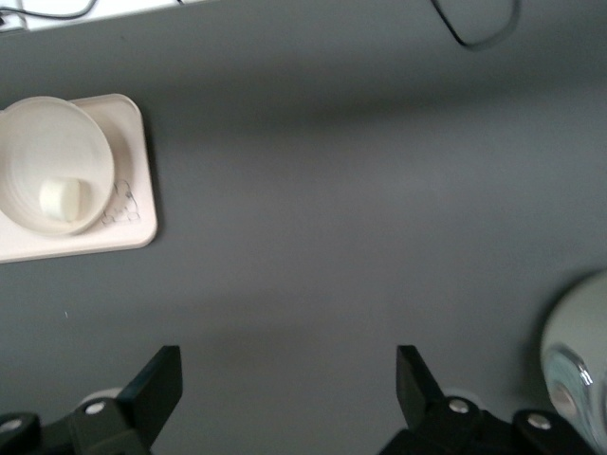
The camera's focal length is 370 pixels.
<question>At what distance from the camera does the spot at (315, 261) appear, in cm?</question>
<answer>It's about 54.3 centimeters away.</answer>
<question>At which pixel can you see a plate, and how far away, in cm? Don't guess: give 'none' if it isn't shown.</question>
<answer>(51, 151), 54.1 centimeters</answer>
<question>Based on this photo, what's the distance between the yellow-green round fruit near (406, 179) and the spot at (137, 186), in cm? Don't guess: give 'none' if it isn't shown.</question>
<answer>none</answer>
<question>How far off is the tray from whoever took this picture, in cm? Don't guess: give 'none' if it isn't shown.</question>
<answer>Maybe 54.7 centimeters.</answer>
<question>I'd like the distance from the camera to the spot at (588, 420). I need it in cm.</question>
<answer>It's about 42.7 centimeters away.</answer>
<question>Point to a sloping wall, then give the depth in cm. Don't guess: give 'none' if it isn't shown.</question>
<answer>none</answer>
